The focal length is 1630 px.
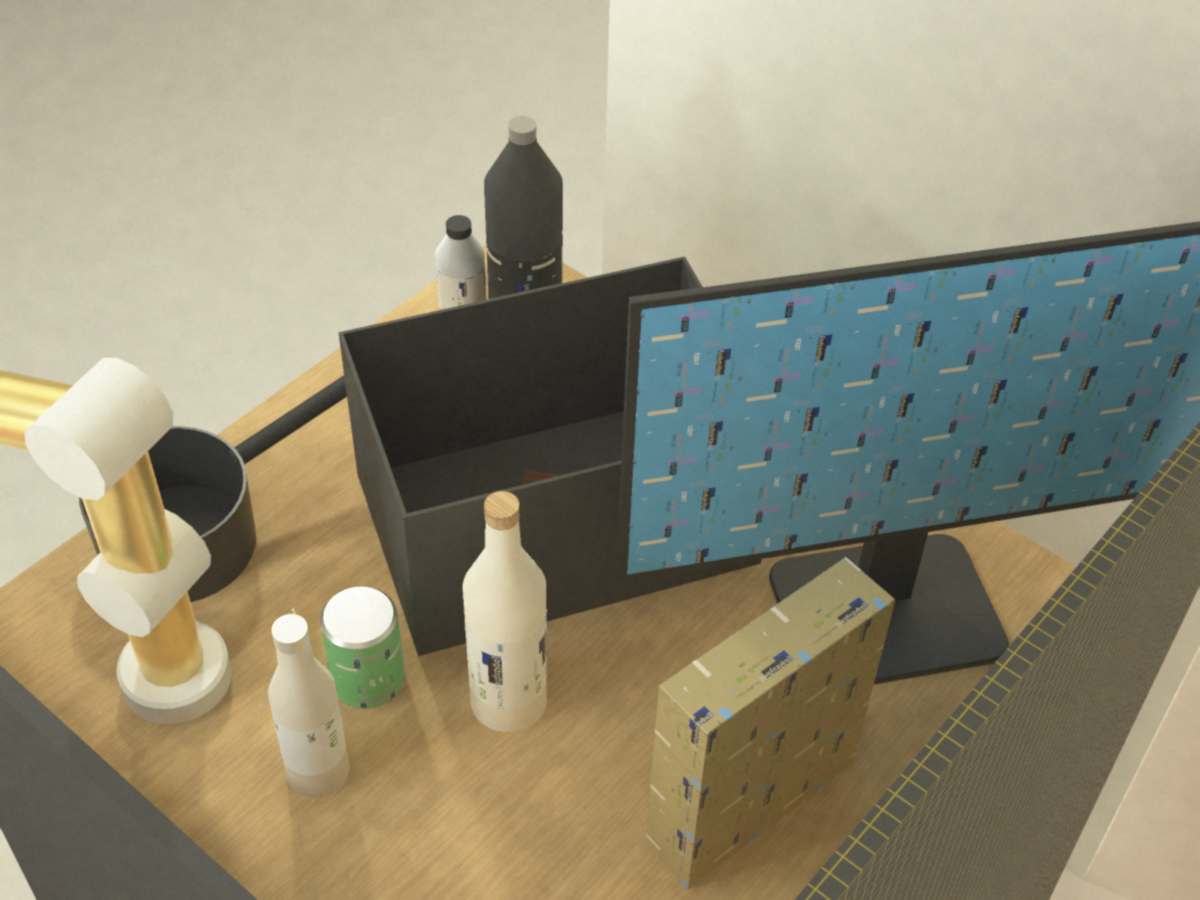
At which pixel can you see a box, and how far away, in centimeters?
(763, 720), 136.5 centimeters

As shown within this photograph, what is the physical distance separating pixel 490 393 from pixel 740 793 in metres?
0.572

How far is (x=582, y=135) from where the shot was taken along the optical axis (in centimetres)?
366.0

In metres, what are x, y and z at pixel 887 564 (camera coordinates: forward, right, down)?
(1.661, 0.292, 0.116)

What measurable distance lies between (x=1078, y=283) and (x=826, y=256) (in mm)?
683

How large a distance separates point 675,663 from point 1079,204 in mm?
656

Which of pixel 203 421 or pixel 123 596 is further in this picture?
pixel 203 421

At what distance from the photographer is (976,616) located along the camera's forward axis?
1703 millimetres

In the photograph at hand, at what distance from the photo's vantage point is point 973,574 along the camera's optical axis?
174.0cm

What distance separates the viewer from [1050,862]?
192.7 cm

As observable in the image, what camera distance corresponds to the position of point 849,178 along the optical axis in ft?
6.421

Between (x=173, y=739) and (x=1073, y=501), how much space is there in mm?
919

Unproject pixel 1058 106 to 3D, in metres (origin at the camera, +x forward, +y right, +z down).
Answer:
(1.700, 0.477, -0.357)

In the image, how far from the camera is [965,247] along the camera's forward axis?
189.6 cm

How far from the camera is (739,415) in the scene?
1.427 metres

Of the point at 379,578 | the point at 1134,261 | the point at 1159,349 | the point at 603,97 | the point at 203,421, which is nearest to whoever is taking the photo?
the point at 1134,261

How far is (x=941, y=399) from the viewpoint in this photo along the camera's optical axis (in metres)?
1.471

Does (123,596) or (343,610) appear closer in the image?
(123,596)
